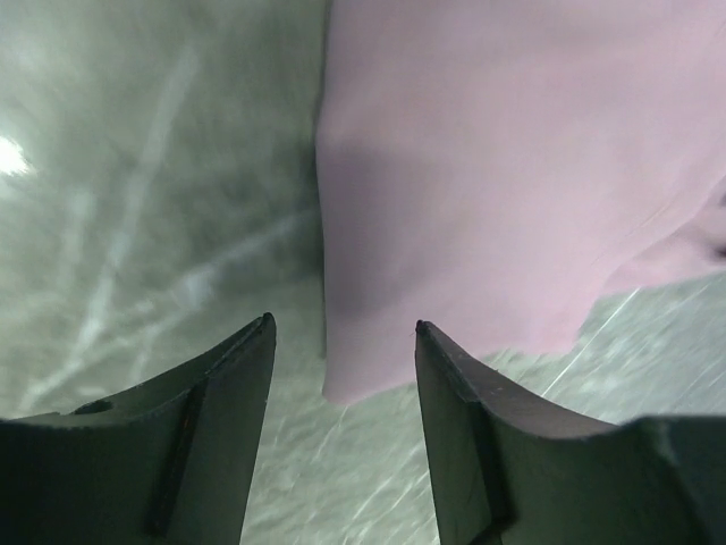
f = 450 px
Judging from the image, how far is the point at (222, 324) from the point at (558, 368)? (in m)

0.233 metres

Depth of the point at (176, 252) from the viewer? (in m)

0.146 metres

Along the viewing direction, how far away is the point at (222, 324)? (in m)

0.168 metres

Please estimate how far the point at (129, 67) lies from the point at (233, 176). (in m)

0.040 metres

